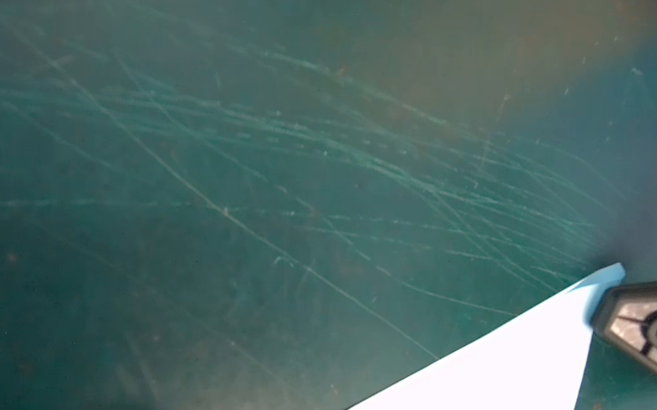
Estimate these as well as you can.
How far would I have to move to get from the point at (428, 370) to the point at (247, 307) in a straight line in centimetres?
5.6cm
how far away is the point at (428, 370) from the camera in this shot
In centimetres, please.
11.7cm
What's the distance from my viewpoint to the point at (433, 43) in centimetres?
13.0cm
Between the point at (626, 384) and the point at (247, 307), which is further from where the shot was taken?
The point at (626, 384)
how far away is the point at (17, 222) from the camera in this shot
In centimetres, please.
7.0cm
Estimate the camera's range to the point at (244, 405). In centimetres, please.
8.7cm
